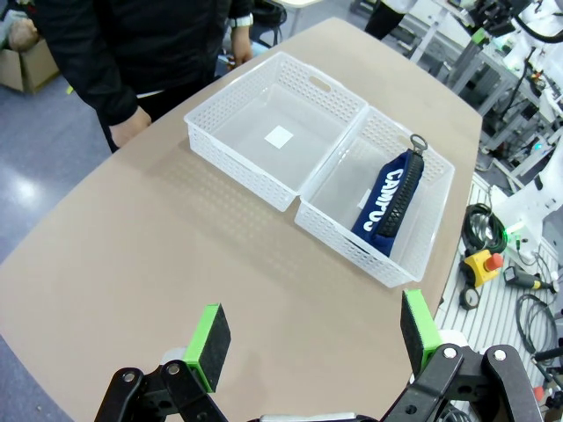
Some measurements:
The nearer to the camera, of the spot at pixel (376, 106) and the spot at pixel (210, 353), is the spot at pixel (210, 353).
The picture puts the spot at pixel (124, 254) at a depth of 16 in.
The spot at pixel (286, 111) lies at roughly 24 in from the camera.
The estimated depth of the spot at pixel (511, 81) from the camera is 61 in.
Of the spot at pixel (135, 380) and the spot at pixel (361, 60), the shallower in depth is the spot at pixel (135, 380).
